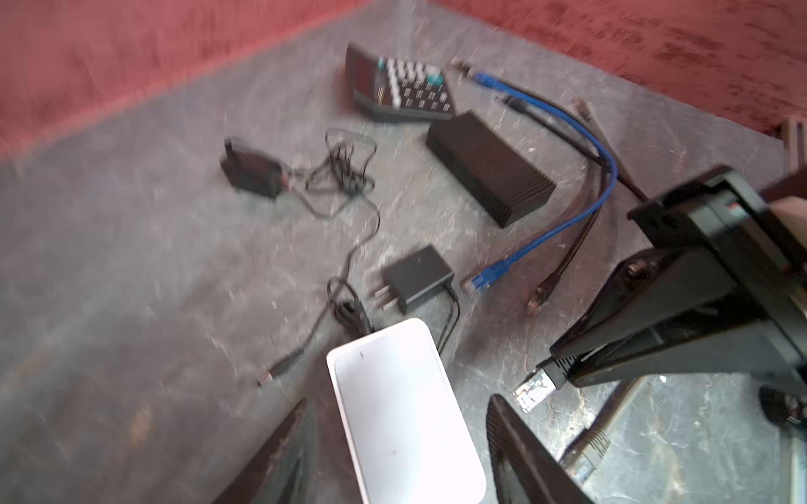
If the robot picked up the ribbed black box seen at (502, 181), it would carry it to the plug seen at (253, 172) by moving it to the left in the frame.
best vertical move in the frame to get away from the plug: down
